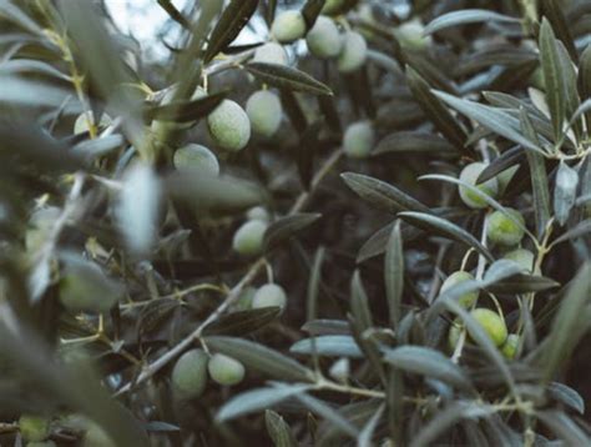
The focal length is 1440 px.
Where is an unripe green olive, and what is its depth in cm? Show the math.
Position in the image: (86, 286)
Opposite edges: (64, 270), (112, 305)
Size in pixels = √((112 - 64)² + (305 - 270)²) = 59 px
Physical size ≈ 2.4 cm
Distance from the camera = focal length × physical size / size in pixels = 1440 × 2.4 / 59 = 58.6 cm
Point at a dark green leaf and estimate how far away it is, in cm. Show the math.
Position in the image: (261, 358)
Opposite edges: (205, 338), (313, 378)
Size in pixels = √((313 - 205)² + (378 - 338)²) = 115 px
Physical size ≈ 4.8 cm
Distance from the camera = focal length × physical size / size in pixels = 1440 × 4.8 / 115 = 60.1 cm
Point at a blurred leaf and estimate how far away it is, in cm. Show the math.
Position in the image: (538, 177)
Opposite edges: (523, 109), (542, 234)
Size in pixels = √((542 - 523)² + (234 - 109)²) = 126 px
Physical size ≈ 6.0 cm
Distance from the camera = focal length × physical size / size in pixels = 1440 × 6.0 / 126 = 68.6 cm
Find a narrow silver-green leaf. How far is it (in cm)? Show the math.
Position in the image: (287, 78)
Opposite edges: (245, 66), (332, 93)
Size in pixels = √((332 - 245)² + (93 - 66)²) = 91 px
Physical size ≈ 4.6 cm
Distance from the camera = focal length × physical size / size in pixels = 1440 × 4.6 / 91 = 72.8 cm
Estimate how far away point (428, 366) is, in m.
0.580
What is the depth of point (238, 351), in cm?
60.7
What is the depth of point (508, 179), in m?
0.747
